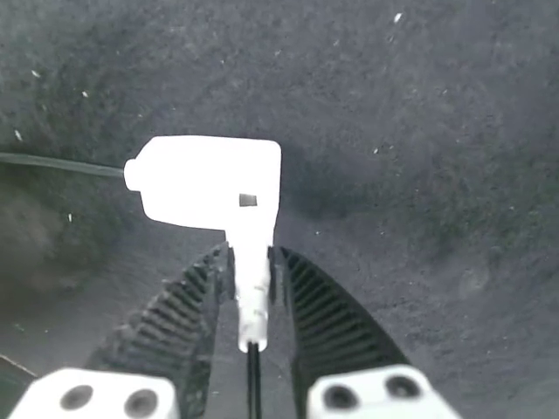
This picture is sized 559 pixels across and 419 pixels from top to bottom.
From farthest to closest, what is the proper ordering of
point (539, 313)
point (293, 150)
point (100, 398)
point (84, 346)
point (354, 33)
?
1. point (84, 346)
2. point (539, 313)
3. point (293, 150)
4. point (354, 33)
5. point (100, 398)

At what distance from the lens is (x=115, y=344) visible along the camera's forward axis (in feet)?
0.27

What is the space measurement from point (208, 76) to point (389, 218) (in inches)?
3.44

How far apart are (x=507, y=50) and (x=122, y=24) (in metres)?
0.12

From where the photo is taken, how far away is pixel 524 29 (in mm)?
118

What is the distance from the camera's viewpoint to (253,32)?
125mm

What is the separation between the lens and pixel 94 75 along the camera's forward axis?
5.37 inches

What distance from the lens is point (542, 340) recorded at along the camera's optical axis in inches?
7.45

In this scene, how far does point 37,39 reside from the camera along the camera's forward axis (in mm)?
131

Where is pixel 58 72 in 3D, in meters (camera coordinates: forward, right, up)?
(0.137, -0.074, 0.045)

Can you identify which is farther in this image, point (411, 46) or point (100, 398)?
point (411, 46)

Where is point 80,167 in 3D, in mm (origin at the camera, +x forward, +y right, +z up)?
(157, -77, 14)

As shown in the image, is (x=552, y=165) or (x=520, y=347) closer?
(x=552, y=165)

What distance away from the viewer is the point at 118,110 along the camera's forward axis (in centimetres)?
14.3

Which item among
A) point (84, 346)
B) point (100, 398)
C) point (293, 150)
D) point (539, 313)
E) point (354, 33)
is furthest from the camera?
point (84, 346)

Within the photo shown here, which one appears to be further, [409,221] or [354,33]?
[409,221]

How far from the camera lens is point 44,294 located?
0.20 meters

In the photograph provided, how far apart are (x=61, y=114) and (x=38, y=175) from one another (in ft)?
0.10

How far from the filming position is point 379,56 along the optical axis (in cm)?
12.5

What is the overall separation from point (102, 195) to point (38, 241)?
0.148 ft

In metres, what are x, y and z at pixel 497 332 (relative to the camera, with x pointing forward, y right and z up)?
(0.189, 0.105, -0.061)

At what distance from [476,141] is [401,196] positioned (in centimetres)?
3.2

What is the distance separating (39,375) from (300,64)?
9.47 inches
